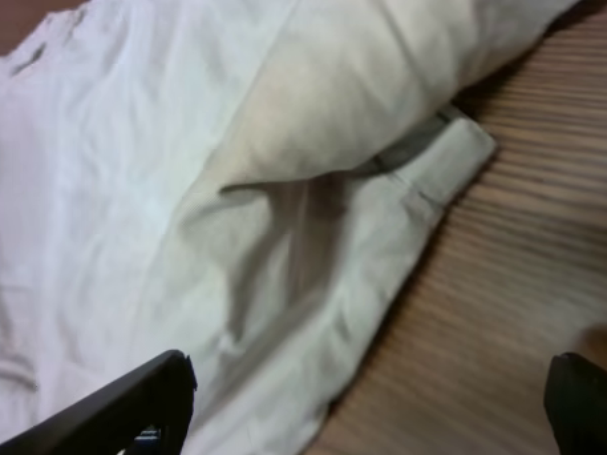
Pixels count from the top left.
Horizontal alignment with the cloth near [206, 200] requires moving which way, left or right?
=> left
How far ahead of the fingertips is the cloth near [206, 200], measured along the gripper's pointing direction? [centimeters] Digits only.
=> 4
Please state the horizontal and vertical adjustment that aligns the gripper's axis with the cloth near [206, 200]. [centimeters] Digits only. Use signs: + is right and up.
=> [-4, 3]
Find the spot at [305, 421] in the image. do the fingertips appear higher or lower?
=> higher
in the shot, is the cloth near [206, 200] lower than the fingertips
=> no
